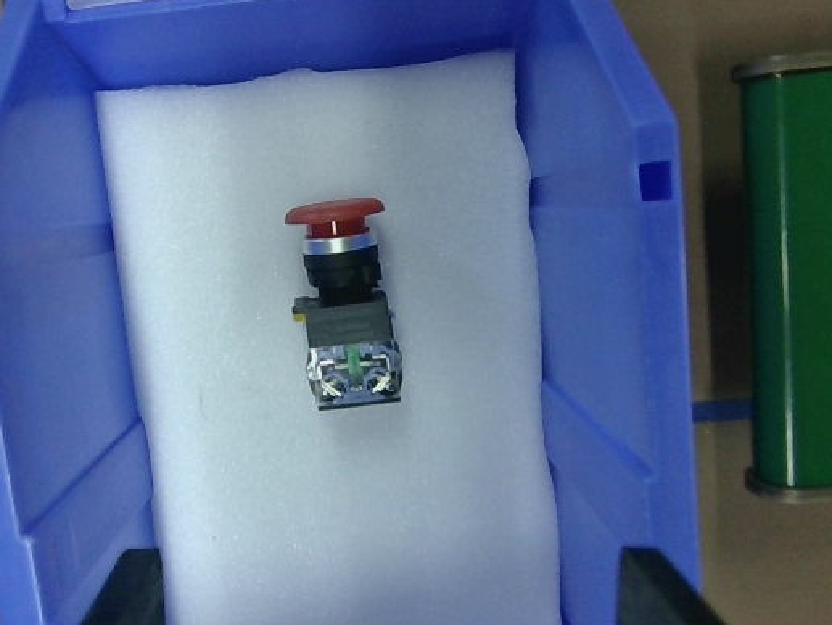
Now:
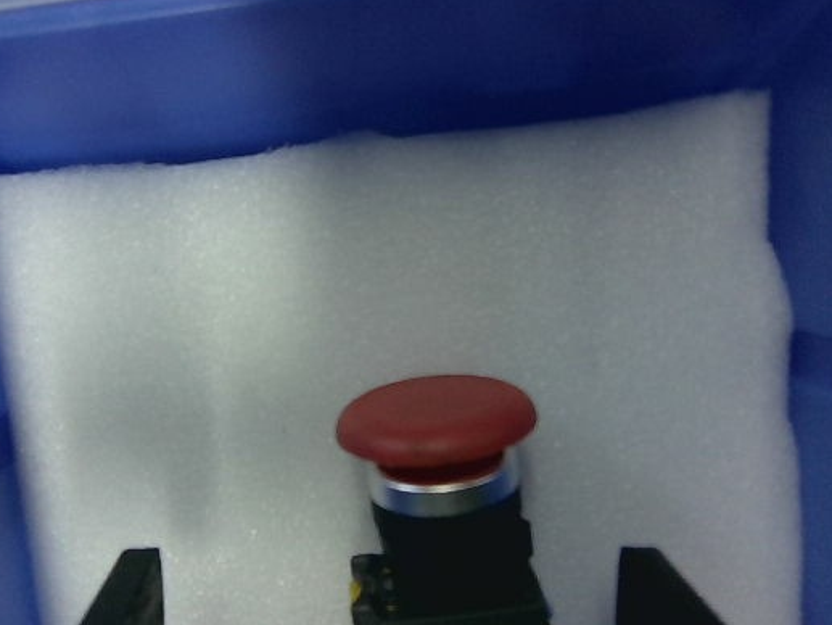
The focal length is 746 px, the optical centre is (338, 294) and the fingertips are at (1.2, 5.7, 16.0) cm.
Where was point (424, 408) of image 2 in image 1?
[329, 204]
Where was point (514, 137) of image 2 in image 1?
[381, 73]
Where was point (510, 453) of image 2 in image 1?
[371, 225]
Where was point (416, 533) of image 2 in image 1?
[323, 263]
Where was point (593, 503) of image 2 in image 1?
[425, 272]
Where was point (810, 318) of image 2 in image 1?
[539, 170]
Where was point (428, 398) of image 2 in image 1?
[333, 203]
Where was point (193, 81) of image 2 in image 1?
[214, 40]
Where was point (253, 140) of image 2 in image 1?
[244, 73]
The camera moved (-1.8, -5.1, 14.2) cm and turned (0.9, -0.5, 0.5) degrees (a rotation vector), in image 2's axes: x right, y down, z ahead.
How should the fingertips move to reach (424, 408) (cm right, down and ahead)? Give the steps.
In image 1: (329, 204)
Lens distortion: small
With the camera's turn undone = (329, 204) rotated by (-0.9, 0.5, -0.5) degrees = (335, 216)
Disparity in y = 216 − 408 = -192 px
Pixels from centre = 216 − 294 = -78 px
Depth = (focal length × move down − pixels from centre × move ahead) ÷ disparity = (746 × (-5.1) − (-78) × 14.2) ÷ (-192) = (-3804.6 − (-1107.6)) ÷ (-192) = -2697 ÷ (-192) = 14.0 cm
Right of the camera = (x − centre x) × depth ÷ focal length = (424 − 338) × 14.0 ÷ 746 = 1.6 cm
Down from the camera = (y − centre y) × depth ÷ focal length = (408 − 294) × 14.0 ÷ 746 = 2.1 cm
Offset = (right, down, depth) − fingertips = (1.6, 2.1, 14.0) − (1.2, 5.7, 16.0) = (0.4, -3.6, -2.0) cm
Between the fingers? no
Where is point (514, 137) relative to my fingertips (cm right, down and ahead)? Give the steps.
In image 1: (381, 73)
Lens distortion: small
With the camera's turn undone = (381, 73) rotated by (-0.9, 0.5, -0.5) degrees = (385, 85)
Disparity in x = 385 − 514 = -129 px
Pixels from centre = 385 − 338 = 47 px
Depth = (focal length × move right − pixels from centre × move ahead) ÷ disparity = (746 × (-1.8) − 47 × 14.2) ÷ (-129) = (-1342.8 − 667.4) ÷ (-129) = -2010.2 ÷ (-129) = 15.6 cm
Right of the camera = (x − centre x) × depth ÷ focal length = (514 − 338) × 15.6 ÷ 746 = 3.7 cm
Down from the camera = (y − centre y) × depth ÷ focal length = (137 − 294) × 15.6 ÷ 746 = -3.3 cm
Offset = (right, down, depth) − fingertips = (3.7, -3.3, 15.6) − (1.2, 5.7, 16.0) = (2.5, -9.0, -0.4) cm
Between the fingers? no
